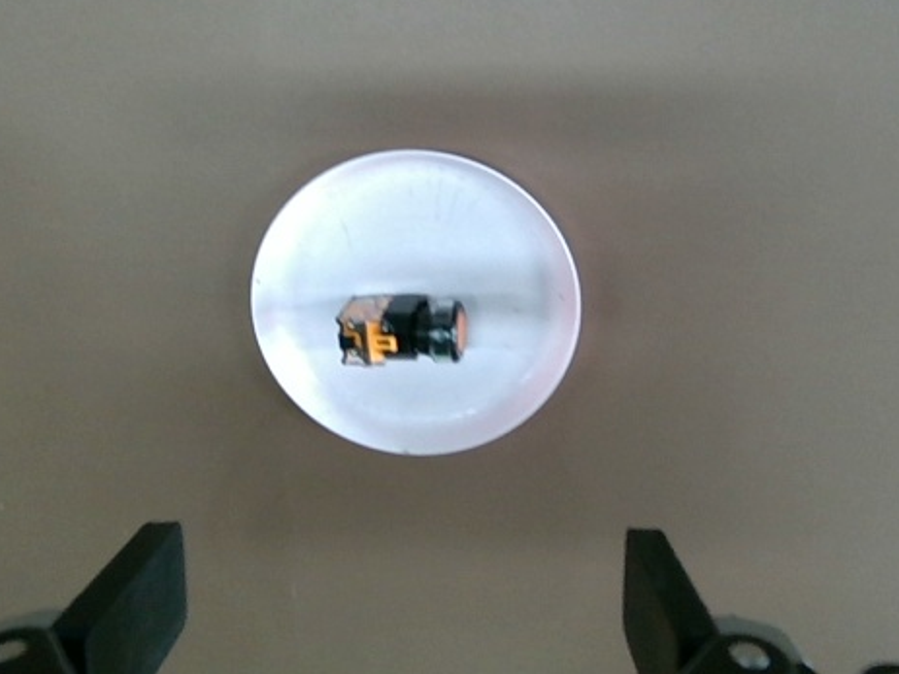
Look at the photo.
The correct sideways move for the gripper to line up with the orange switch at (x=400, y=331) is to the left.
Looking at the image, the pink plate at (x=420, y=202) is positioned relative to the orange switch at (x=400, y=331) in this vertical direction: up.
